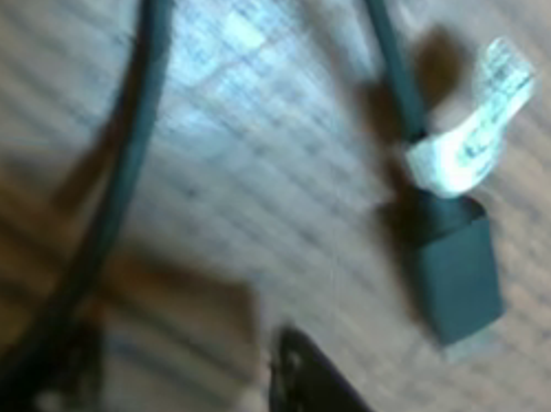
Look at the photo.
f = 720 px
gripper aperture needed for the black plug at (450, 263)?
A. 0.013 m
B. 0.078 m
C. 0.023 m
D. 0.043 m
A. 0.013 m
What's the physical length of the black plug at (450, 263)?
A. 0.022 m
B. 0.037 m
A. 0.022 m
In this picture, how far from the camera is the black plug at (450, 263)?
A. 0.058 m
B. 0.100 m
B. 0.100 m
